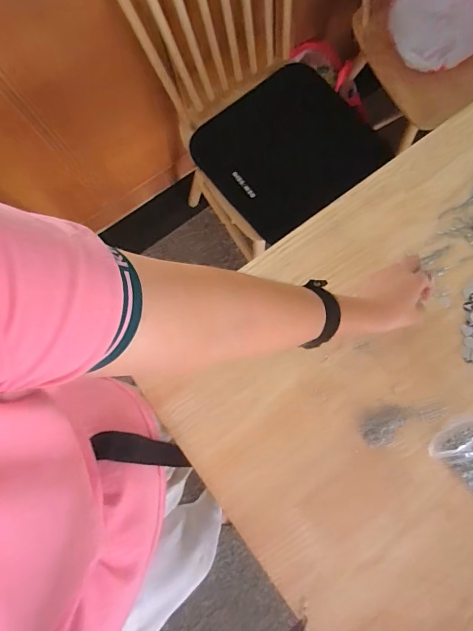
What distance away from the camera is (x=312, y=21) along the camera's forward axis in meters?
1.14

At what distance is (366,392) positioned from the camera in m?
0.54

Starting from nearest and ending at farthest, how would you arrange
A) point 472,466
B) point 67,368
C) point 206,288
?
point 67,368
point 206,288
point 472,466

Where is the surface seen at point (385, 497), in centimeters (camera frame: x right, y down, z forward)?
(19.6, 23.9, 51.8)

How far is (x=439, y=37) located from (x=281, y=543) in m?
1.05

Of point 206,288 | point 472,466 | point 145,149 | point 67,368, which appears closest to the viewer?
point 67,368

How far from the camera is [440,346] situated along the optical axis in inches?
21.77

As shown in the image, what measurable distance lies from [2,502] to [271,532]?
39.3cm

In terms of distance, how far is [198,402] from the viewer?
22.24 inches

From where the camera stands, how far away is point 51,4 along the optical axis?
2.469ft

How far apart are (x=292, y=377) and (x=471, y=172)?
417 mm

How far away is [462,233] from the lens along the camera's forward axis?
57.7cm

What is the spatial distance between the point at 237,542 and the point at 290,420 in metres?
0.80

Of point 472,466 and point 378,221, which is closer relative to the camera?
point 472,466

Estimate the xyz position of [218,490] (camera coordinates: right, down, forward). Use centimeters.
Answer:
(-2.1, 23.0, 54.0)

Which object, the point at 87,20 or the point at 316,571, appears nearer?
the point at 316,571

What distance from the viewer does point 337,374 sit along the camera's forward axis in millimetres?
552

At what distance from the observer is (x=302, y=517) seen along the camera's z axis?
20.78 inches

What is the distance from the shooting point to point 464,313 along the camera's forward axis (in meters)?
0.56

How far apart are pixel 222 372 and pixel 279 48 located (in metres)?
0.90

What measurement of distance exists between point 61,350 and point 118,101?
1010mm

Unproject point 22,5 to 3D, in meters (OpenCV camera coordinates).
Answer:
(-0.365, -0.534, 0.742)

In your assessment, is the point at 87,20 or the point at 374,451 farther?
the point at 87,20
